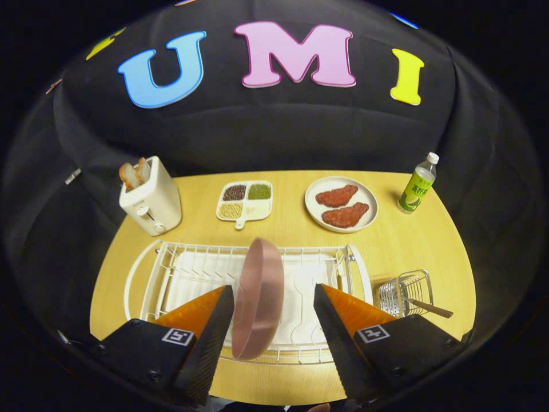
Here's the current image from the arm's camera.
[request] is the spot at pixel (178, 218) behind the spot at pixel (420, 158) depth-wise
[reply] No.
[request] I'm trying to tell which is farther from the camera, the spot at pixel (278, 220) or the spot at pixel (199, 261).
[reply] The spot at pixel (278, 220).
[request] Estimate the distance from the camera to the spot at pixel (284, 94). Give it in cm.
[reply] About 44.7cm.
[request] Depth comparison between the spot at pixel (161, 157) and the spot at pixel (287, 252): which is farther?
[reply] The spot at pixel (161, 157).
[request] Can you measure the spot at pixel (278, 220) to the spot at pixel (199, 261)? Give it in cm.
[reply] About 22.1cm.
